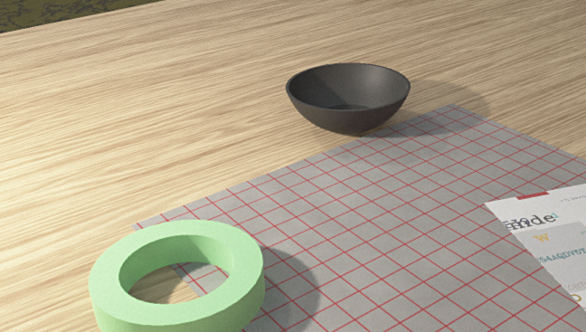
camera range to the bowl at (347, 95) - 74.5 cm
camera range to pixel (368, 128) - 67.1 cm
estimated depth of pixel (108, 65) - 88.6 cm
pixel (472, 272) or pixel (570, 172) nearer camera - pixel (472, 272)
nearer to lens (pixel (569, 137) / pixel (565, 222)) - pixel (565, 222)
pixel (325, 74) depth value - 74.5 cm
